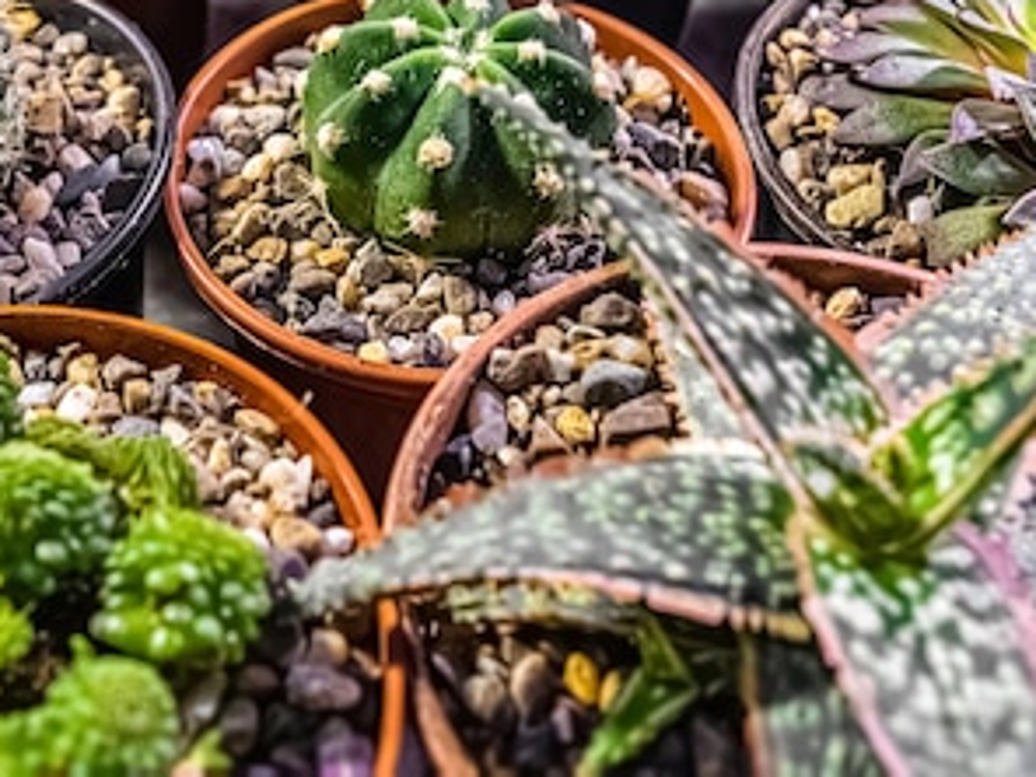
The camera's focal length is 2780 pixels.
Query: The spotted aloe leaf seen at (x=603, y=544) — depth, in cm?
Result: 32.3cm.
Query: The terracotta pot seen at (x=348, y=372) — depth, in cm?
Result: 39.4cm.
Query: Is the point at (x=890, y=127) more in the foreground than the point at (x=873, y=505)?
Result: No.
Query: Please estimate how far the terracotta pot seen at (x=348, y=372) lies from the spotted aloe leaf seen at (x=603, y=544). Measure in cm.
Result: 7.7cm.
